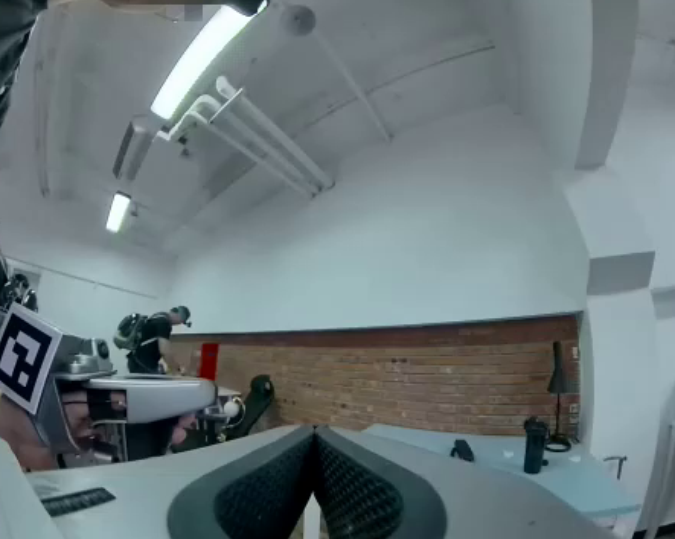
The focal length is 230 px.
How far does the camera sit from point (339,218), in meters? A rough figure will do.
approx. 2.06 m
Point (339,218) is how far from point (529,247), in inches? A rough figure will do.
approx. 57 in
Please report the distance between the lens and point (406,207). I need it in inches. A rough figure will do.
approx. 68 in
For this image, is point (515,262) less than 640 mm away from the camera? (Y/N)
N
